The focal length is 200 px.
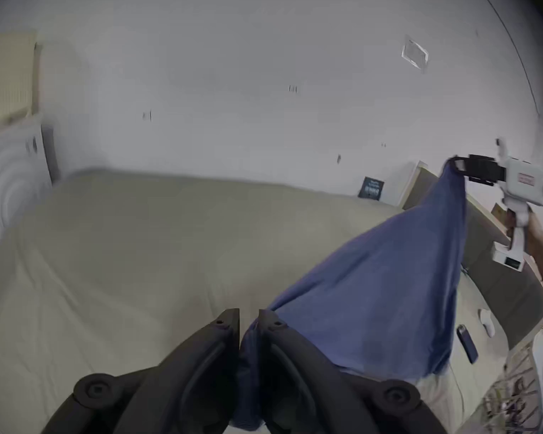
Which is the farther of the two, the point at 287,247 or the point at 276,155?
the point at 276,155

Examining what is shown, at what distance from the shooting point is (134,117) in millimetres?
723

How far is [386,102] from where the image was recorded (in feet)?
2.94

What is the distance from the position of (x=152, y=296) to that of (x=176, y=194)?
465 millimetres

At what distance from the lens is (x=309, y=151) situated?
1.00 m

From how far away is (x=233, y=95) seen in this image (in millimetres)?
782

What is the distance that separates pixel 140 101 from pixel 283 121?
0.68m

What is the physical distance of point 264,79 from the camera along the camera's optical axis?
768mm

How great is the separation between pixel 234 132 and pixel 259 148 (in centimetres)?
14.3

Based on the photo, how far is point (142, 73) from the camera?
0.62 m

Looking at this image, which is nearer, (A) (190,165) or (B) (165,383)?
(B) (165,383)

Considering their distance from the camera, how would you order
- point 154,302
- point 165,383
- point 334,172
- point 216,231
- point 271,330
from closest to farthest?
point 165,383, point 271,330, point 154,302, point 216,231, point 334,172

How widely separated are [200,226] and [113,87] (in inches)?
31.98

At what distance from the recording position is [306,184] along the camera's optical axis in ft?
3.62

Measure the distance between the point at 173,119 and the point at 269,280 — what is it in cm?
80.6

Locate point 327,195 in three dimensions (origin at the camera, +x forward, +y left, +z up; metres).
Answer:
(1.061, -0.303, 0.118)

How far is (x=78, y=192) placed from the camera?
571 mm

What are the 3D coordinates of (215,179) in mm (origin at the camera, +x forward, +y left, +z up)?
(965, 276, 191)

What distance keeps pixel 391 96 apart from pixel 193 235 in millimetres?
1212

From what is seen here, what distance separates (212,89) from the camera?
2.458 feet

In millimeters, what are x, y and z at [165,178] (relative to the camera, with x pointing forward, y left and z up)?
(831, 481, 184)

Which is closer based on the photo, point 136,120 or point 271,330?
point 271,330

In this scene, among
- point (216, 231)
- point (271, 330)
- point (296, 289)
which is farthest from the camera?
point (216, 231)
